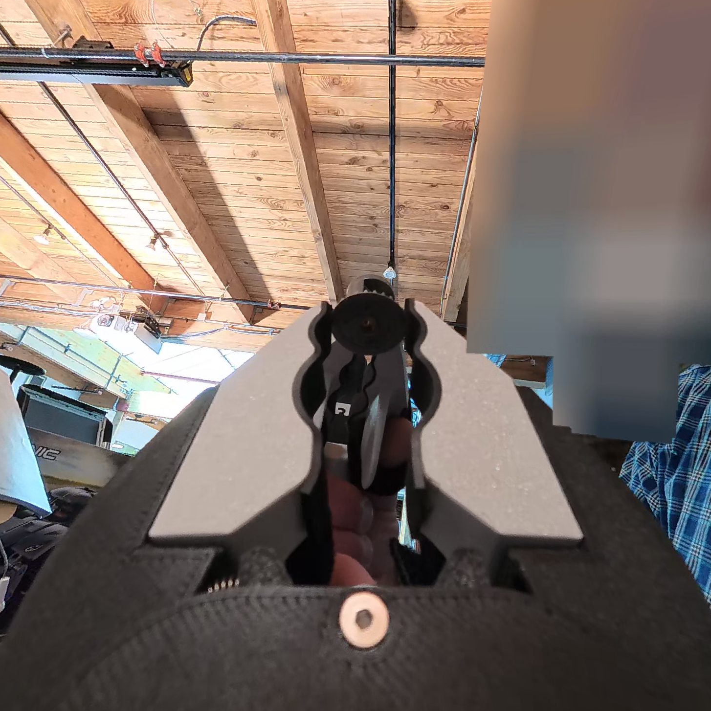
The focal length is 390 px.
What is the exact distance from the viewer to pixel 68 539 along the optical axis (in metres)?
0.06

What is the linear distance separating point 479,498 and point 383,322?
8.3 centimetres

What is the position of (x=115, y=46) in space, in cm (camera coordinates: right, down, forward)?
(-148.9, -192.2, 244.6)

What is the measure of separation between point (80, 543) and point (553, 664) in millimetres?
68

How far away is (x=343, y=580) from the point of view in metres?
0.15

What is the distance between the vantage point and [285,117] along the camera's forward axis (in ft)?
7.83

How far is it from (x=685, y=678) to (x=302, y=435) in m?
0.07

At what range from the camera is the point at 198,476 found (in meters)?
0.07

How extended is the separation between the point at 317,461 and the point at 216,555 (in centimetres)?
2.2

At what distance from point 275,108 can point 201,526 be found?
312.3cm

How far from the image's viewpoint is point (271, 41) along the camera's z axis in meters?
2.01

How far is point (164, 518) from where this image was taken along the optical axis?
67 millimetres

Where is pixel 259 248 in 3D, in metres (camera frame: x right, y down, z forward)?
(-0.989, -1.103, 4.059)

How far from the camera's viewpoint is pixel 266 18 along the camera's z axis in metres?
1.92

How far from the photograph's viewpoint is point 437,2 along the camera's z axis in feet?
6.45

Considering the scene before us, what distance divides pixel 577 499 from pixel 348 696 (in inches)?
1.85

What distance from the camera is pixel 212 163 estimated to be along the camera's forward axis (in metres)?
3.15

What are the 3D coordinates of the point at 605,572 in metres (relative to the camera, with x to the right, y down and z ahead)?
(0.037, 0.032, 0.057)
